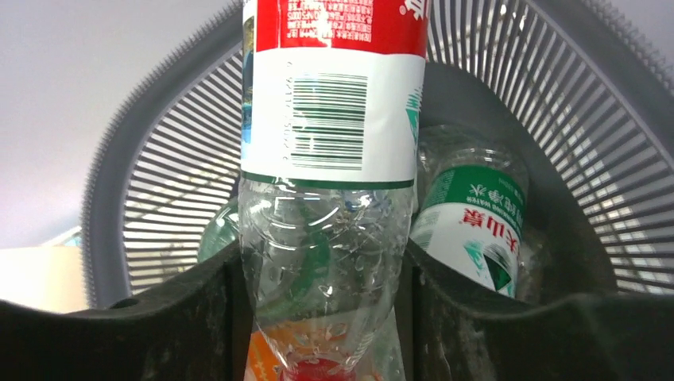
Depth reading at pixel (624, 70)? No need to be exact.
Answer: Approx. 0.11 m.
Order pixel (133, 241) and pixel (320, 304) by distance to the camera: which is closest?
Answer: Pixel (320, 304).
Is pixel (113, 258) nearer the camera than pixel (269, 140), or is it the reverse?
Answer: Pixel (269, 140).
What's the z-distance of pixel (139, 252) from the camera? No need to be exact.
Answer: Approx. 0.20 m.
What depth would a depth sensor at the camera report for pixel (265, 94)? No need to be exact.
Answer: Approx. 0.10 m.
